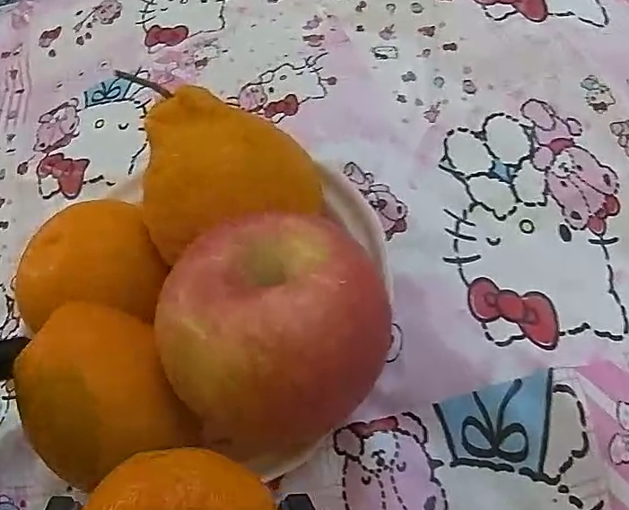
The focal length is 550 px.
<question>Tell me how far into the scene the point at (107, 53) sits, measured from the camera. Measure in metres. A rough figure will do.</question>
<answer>0.45m</answer>
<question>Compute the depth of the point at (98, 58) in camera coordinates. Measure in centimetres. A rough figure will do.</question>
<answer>45cm</answer>
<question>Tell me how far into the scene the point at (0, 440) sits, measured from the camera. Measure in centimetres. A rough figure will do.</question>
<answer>25cm</answer>
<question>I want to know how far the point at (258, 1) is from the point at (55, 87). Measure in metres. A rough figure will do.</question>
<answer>0.19m</answer>
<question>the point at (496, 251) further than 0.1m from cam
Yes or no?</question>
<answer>yes</answer>
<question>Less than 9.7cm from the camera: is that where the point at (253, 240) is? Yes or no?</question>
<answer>no</answer>
